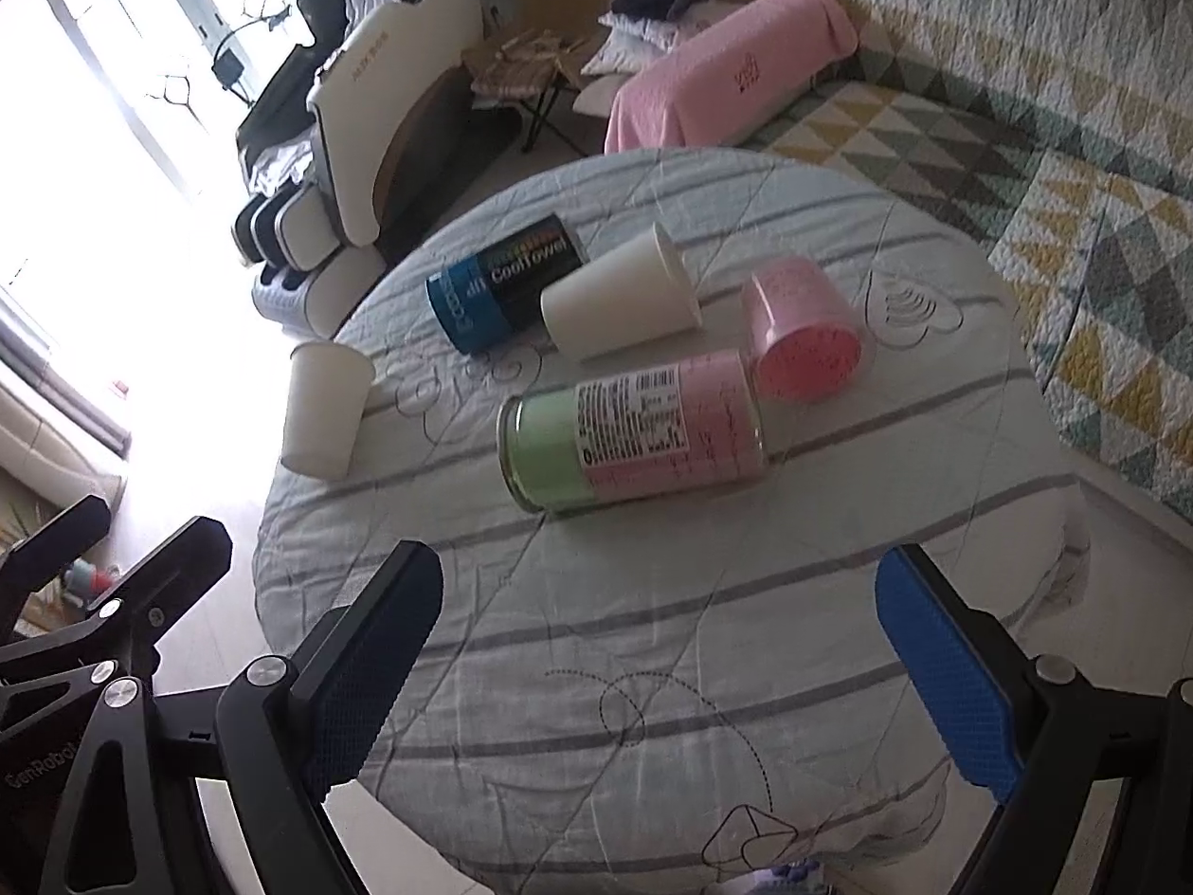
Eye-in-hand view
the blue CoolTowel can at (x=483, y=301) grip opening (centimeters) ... 6.3
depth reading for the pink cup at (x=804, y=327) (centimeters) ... 28.6
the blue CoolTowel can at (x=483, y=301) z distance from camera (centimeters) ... 38.2
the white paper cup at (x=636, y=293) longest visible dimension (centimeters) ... 9.3
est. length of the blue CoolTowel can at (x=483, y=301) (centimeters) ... 10.8
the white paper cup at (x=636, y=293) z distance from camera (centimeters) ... 34.2
